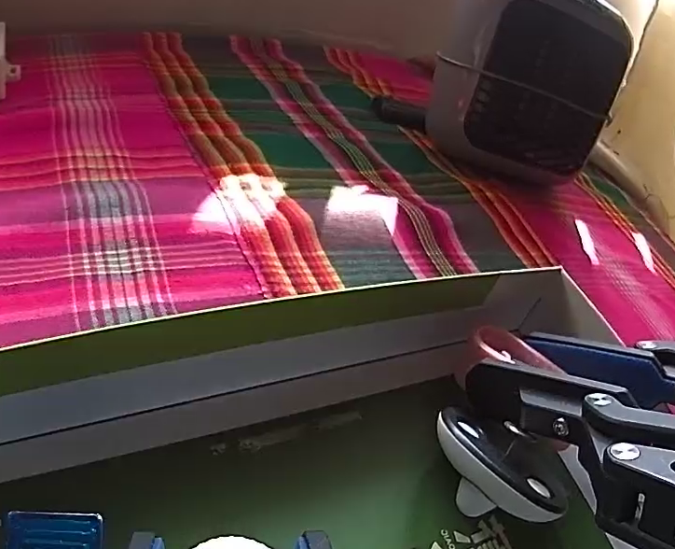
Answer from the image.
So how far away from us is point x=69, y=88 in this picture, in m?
0.29

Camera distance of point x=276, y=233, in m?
0.23

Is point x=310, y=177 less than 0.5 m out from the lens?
yes

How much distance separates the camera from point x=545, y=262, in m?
0.29

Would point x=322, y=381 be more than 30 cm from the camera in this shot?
no

